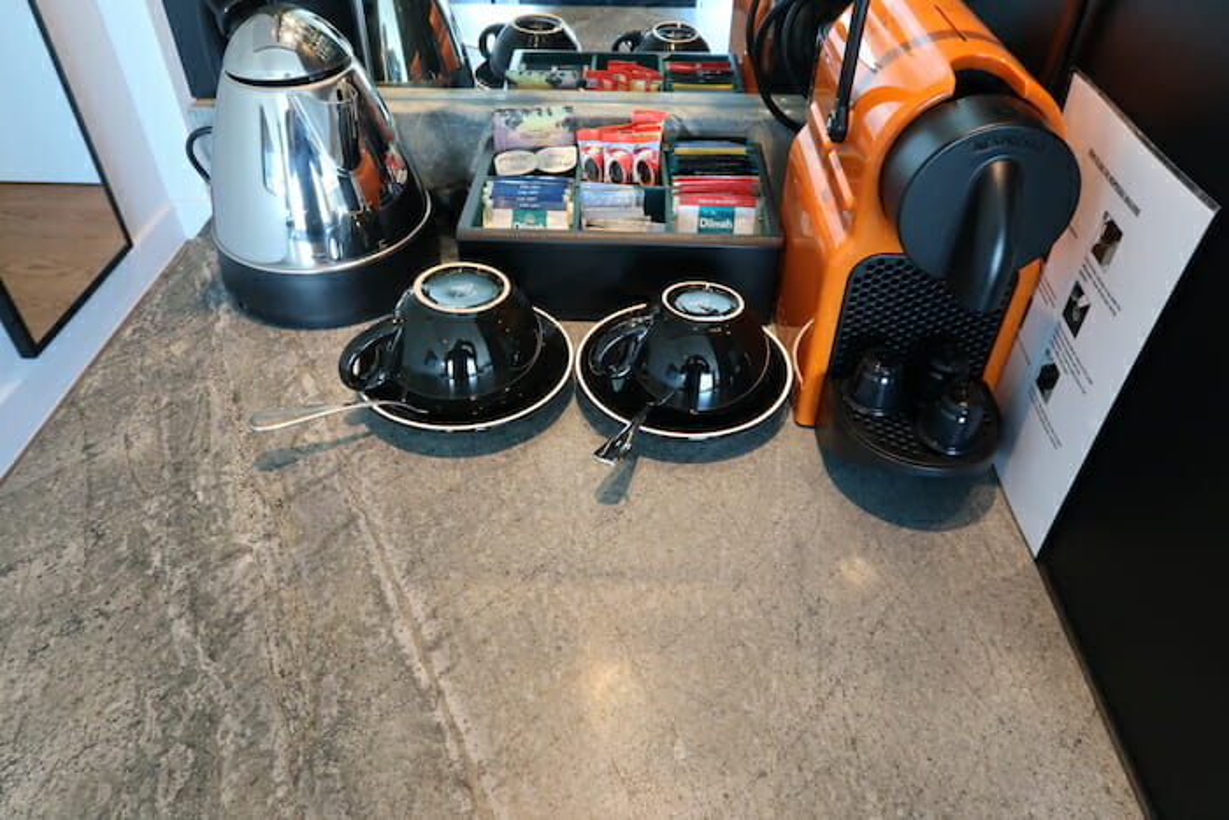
What's the 3D distance the instruction card at x=1091, y=306 to the coffee machine drip tray at x=910, y=374 (cm)? Round it. Just the number.
12

What is the depth value of the instruction card (cm)? Round it. Just the number.
65

What's the depth of the black saucer at x=678, y=420 in this frame (cm)? Round it. Just the number.
76

Of the two, the surface at x=481, y=41 and the white rim saucer at x=678, y=432, which one is farther back?
surface at x=481, y=41

How much is the distance from the espresso cup at x=448, y=341 to the white rim saucer at x=678, y=432 (cm)? Round it. Just the number.
16

Would you say the espresso cup at x=448, y=341 is behind the surface at x=790, y=35, depth-wise, from the camera's view? (yes/no)
No.

